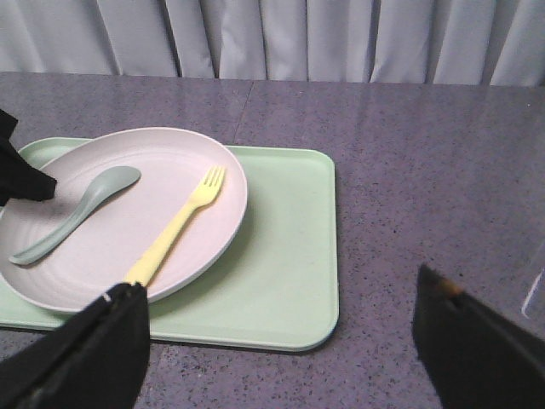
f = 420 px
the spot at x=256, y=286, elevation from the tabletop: 0.0 cm
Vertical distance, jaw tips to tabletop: 18.4 cm
